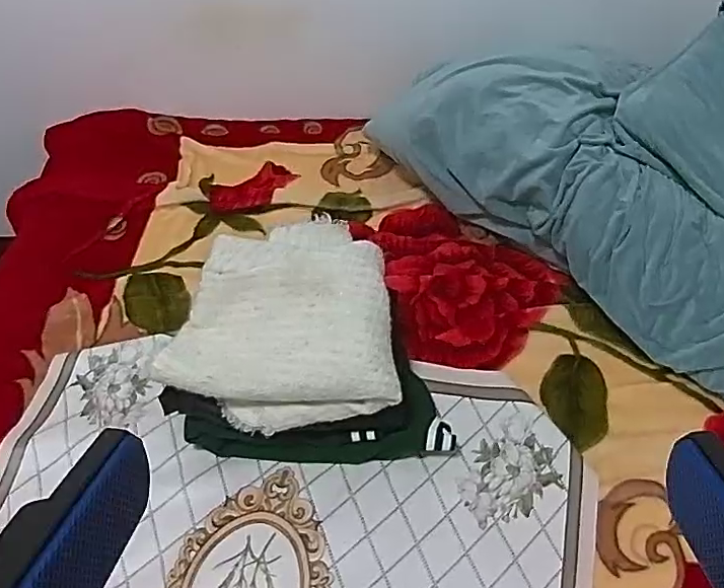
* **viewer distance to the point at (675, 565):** 28.7 in
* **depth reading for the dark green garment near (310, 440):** 33.4 in
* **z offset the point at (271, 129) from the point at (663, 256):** 20.7 in
